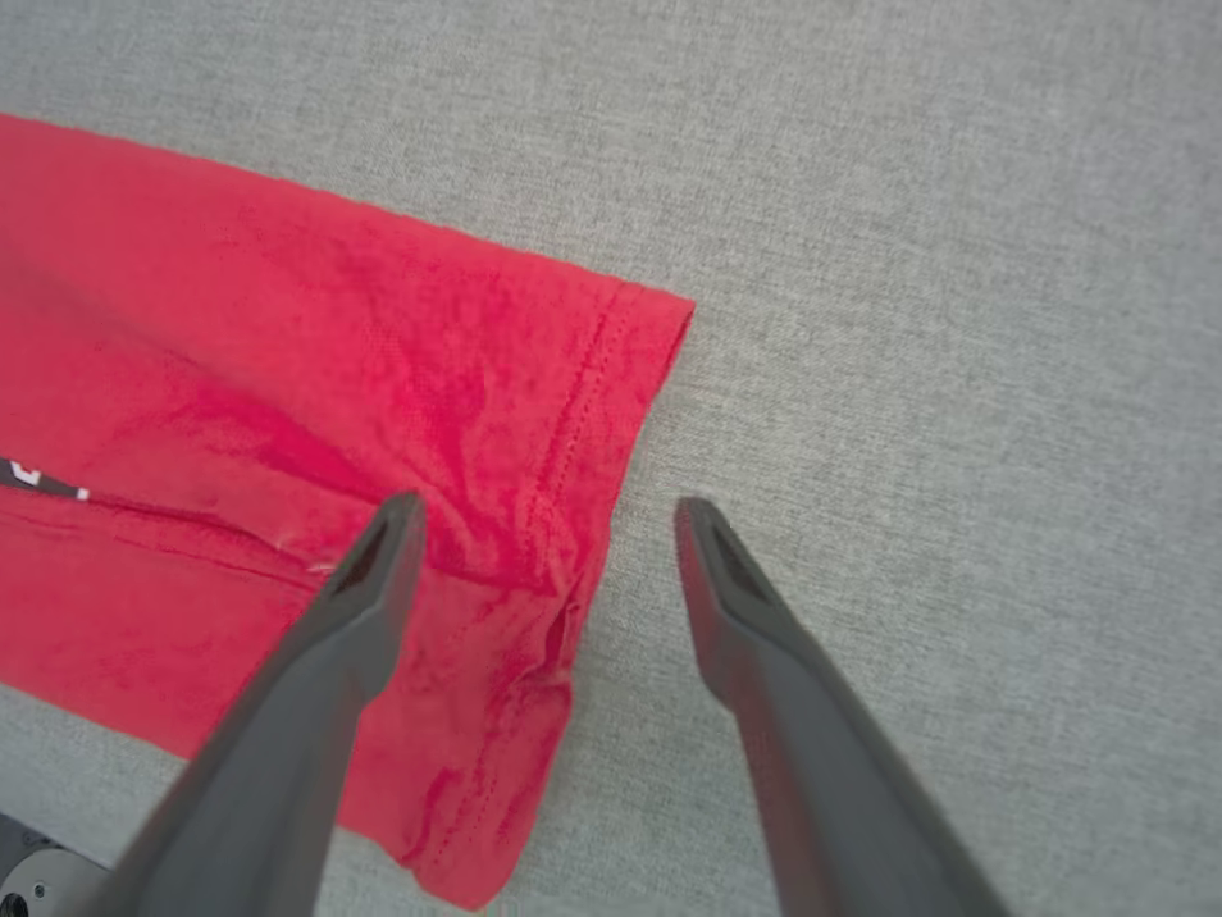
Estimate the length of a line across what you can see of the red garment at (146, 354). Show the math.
True span ≈ 15.9 cm
Endpoints: (42, 698), (205, 161)
Span in pixels = √((205 - 42)² + (698 - 161)²) = 561 px
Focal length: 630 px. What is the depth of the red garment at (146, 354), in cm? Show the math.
Distance from the camera = focal length · true span / span in pixels = 630 · 15.9 / 561 = 17.9 cm
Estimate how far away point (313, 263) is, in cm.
16.4
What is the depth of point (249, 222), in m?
0.167
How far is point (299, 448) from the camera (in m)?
0.165
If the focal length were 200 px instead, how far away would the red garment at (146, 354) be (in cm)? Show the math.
Distance from the camera = focal length · true span / span in pixels = 200 · 15.9 / 561 = 5.7 cm
